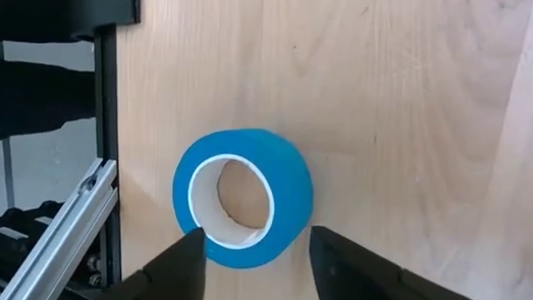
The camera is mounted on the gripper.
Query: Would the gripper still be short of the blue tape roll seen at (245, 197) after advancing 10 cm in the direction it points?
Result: No
